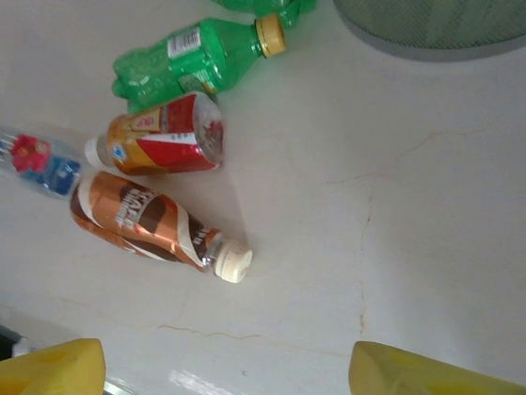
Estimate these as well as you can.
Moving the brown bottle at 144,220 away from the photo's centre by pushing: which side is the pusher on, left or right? Right.
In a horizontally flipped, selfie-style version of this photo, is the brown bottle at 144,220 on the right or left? Right.
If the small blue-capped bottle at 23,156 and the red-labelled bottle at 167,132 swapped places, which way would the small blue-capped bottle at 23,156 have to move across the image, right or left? Right.
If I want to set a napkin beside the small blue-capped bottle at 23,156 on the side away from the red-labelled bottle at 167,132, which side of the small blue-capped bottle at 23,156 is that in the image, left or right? Left.
